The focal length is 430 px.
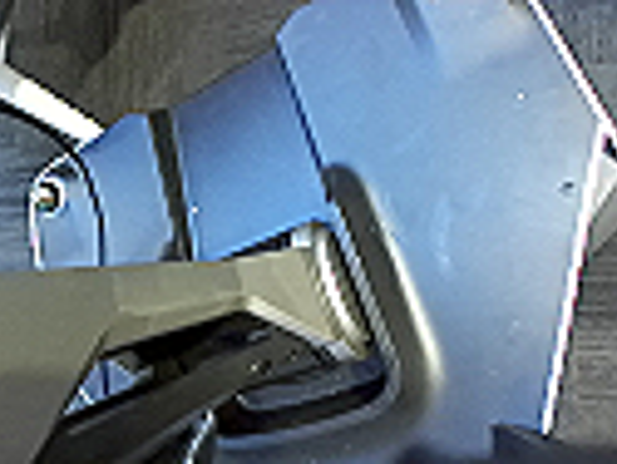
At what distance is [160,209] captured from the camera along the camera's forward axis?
50.7cm

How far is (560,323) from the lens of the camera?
35.3 cm

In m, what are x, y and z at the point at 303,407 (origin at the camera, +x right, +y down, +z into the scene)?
(-0.005, 0.178, 0.435)

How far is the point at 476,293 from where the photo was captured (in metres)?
0.378

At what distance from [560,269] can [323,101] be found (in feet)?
0.878

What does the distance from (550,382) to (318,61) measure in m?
0.367

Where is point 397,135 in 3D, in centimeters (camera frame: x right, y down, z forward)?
(8.5, -9.3, 42.2)

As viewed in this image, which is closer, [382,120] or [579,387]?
[382,120]

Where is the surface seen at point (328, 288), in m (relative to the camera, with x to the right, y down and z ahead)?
(0.015, 0.046, 0.347)

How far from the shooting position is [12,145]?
0.958 meters

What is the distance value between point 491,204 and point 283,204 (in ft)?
0.687

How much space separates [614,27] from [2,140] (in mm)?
1194

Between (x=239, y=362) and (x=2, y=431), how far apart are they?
146 millimetres

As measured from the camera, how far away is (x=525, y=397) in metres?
0.354

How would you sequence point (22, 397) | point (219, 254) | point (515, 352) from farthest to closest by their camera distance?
point (219, 254)
point (515, 352)
point (22, 397)

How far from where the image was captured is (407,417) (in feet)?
1.257

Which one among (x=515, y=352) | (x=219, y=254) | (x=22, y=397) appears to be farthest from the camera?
(x=219, y=254)

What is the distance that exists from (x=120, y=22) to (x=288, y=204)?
0.725m

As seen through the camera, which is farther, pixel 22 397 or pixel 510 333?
pixel 510 333

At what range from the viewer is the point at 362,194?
0.425 m

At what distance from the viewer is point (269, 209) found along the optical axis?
1.594 feet

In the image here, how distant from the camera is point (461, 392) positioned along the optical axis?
371mm

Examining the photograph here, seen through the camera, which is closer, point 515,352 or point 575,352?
point 515,352
